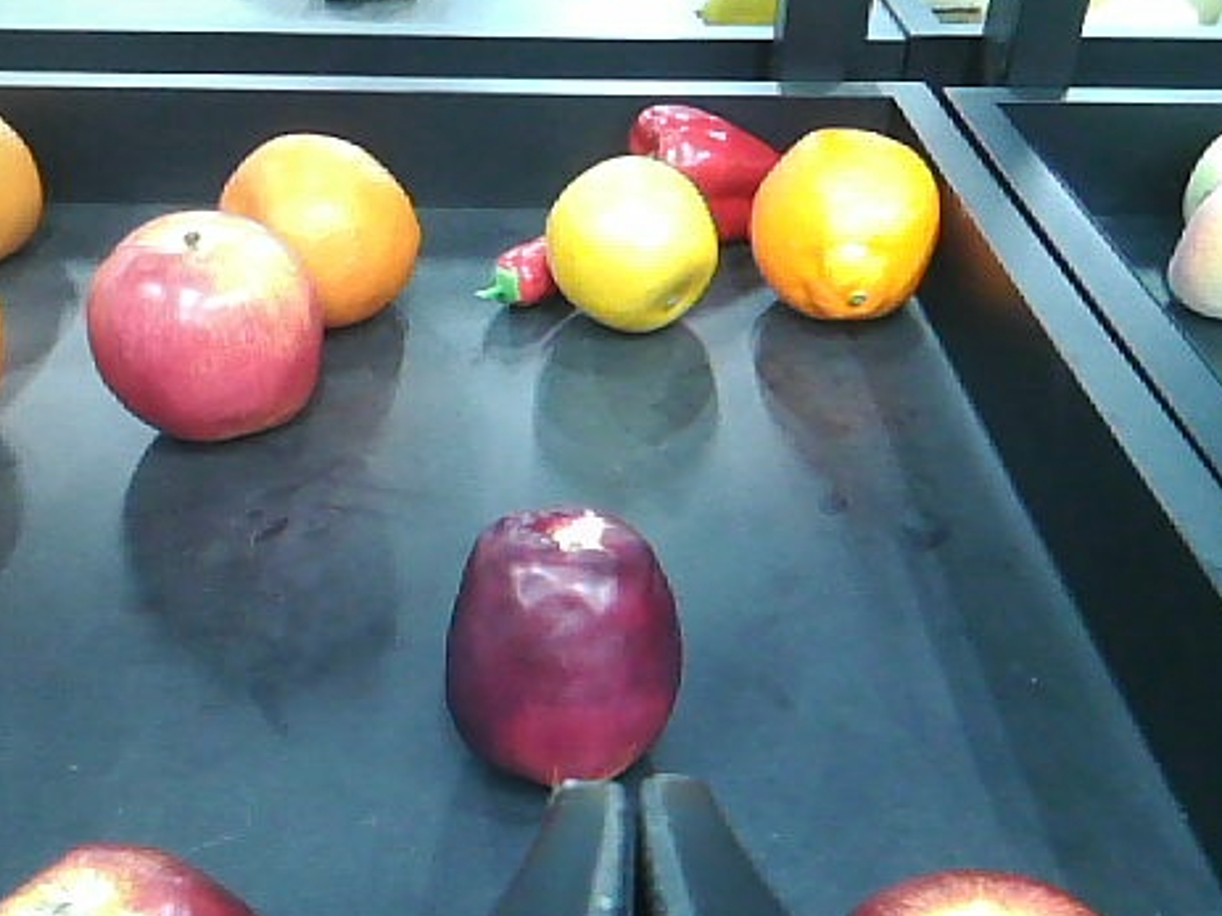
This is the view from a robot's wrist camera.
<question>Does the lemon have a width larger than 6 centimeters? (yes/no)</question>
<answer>Yes.</answer>
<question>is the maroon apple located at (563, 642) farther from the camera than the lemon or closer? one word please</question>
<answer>Closer.</answer>
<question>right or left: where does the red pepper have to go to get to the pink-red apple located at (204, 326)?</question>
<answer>Left.</answer>
